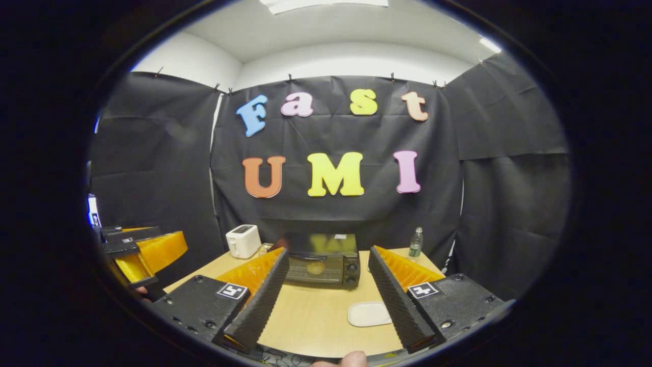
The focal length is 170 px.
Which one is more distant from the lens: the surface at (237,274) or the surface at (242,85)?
surface at (242,85)

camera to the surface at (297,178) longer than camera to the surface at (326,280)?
yes

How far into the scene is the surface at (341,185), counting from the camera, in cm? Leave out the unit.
100.8

